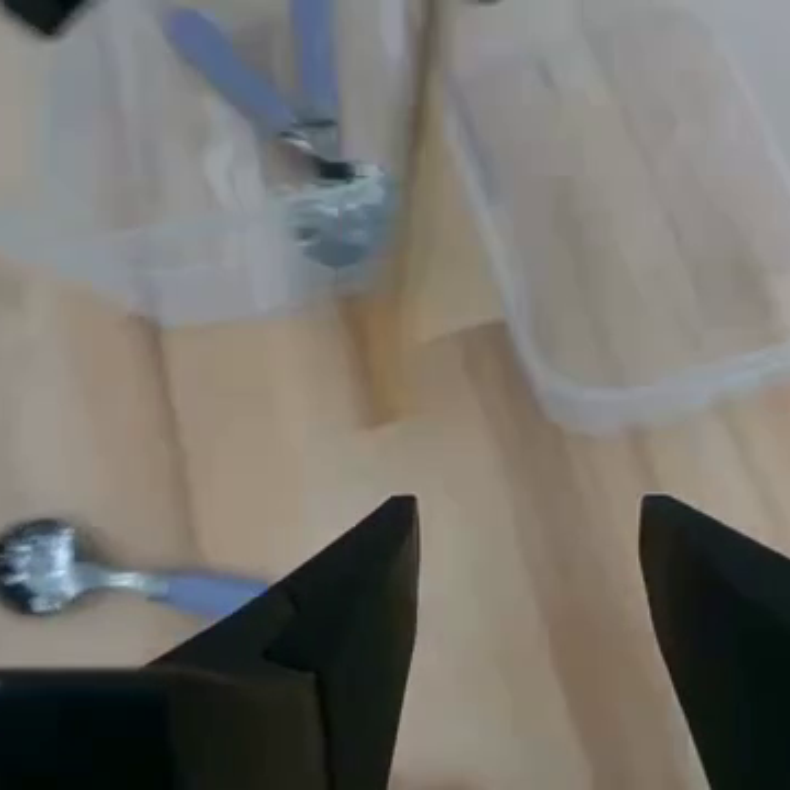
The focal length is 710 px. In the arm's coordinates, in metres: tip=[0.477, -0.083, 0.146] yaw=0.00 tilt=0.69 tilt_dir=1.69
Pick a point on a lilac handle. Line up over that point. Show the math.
Lilac handle: pixel (207, 595)
Spot straight below the gripper: (544, 588)
Offset right in the image: about -0.121 m
Offset up in the image: about -0.003 m
Image right, in the arm's axes = (cos(yaw), sin(yaw)) = (cos(0.00), sin(0.00)) = (1.000, 0.000)
Image up, in the arm's axes = (-sin(yaw), cos(yaw)) = (0.000, 1.000)
Move = offset right * image right + offset up * image up = -0.121 * (1.000, 0.000) + (-0.003) * (0.000, 1.000) = (-0.121, -0.003) m
Goal = tip + move = (0.477, -0.083) + (-0.121, -0.003) = (0.356, -0.086) m
Distance to move = sqrt((-0.121)^2 + (-0.003)^2) = 0.121 m
Already lined up (within 0.02 m)? 0.121 >= 0.02, so no
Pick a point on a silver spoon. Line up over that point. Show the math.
Silver spoon: pixel (42, 569)
Spot straight below the gripper: (544, 588)
Offset right in the image: about -0.185 m
Offset up in the image: about 0.007 m
Image right, in the arm's axes = (cos(yaw), sin(yaw)) = (cos(0.00), sin(0.00)) = (1.000, 0.000)
Image up, in the arm's axes = (-sin(yaw), cos(yaw)) = (0.000, 1.000)
Move = offset right * image right + offset up * image up = -0.185 * (1.000, 0.000) + 0.007 * (0.000, 1.000) = (-0.185, 0.007) m
Goal = tip + move = (0.477, -0.083) + (-0.185, 0.007) = (0.292, -0.076) m
Distance to move = sqrt((-0.185)^2 + 0.007^2) = 0.185 m
Already lined up (within 0.02 m)? 0.185 >= 0.02, so no
